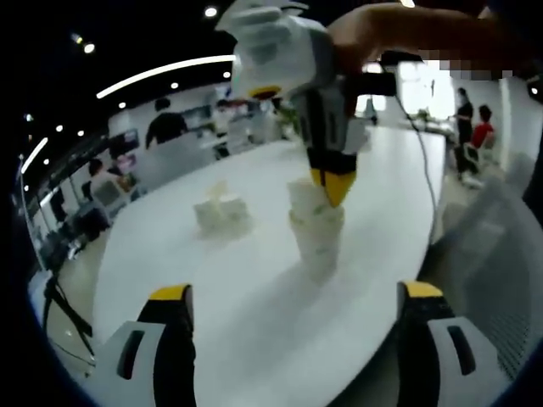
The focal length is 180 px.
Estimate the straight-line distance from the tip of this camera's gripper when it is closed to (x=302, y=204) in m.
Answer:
0.09

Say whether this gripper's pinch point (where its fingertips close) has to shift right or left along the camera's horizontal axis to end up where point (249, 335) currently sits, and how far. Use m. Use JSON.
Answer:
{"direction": "left", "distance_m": 0.048}

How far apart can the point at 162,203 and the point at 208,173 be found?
1.050 feet

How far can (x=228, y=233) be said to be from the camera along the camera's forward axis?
37.9 centimetres

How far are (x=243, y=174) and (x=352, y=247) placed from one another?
0.59 metres

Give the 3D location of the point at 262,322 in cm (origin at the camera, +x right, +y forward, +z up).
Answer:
(-3.5, 19.5, -14.5)

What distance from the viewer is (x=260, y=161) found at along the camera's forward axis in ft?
2.90

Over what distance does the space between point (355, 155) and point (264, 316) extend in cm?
21.5

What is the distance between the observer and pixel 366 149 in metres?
0.81

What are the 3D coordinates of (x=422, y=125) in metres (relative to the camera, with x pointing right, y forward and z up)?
(2.267, 2.219, 1.423)

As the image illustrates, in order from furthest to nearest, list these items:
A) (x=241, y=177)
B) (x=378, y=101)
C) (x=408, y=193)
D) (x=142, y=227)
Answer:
(x=378, y=101) → (x=241, y=177) → (x=142, y=227) → (x=408, y=193)

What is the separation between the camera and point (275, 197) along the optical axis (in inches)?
19.60

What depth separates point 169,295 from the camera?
77mm

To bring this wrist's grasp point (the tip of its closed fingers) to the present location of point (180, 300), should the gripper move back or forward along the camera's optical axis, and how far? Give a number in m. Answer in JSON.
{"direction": "back", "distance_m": 0.049}

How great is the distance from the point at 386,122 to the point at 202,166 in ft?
17.25

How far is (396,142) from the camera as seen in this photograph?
95.5cm

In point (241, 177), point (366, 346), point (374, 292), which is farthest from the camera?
point (241, 177)

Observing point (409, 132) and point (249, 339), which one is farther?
point (409, 132)

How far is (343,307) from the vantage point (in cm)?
19.8

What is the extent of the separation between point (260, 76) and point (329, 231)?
0.560ft

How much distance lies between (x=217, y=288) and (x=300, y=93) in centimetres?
28.5

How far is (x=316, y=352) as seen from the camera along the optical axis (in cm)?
15.2

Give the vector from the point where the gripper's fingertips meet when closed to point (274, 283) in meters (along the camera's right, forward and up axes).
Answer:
(-0.020, 0.126, -0.060)

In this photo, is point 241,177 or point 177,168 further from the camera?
point 177,168

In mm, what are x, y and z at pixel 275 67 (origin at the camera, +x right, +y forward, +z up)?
(-10, 92, 92)

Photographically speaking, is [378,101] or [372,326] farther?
[378,101]

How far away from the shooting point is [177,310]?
66 millimetres
